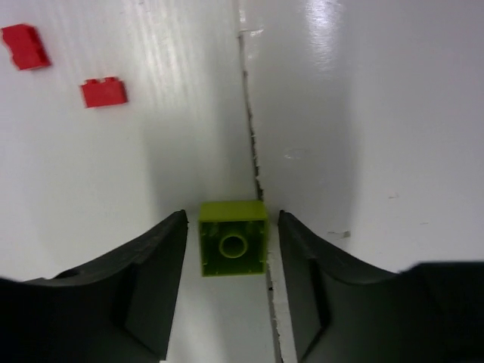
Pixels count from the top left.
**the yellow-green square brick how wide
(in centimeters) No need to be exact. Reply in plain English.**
3cm or so.

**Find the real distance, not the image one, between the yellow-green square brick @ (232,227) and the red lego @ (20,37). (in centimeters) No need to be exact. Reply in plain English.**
Approximately 12cm.

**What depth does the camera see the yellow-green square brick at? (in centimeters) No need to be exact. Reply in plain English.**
Estimated at 14cm.

